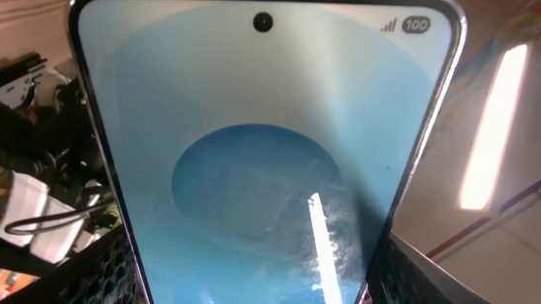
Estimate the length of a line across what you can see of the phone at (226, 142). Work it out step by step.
Real size ≈ 7.0 cm
Edges: (100, 142), (425, 142)
Apparent size = 425 - 100 = 325 px
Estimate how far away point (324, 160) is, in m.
0.069
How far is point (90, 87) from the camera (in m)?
0.063
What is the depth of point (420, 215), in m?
2.186
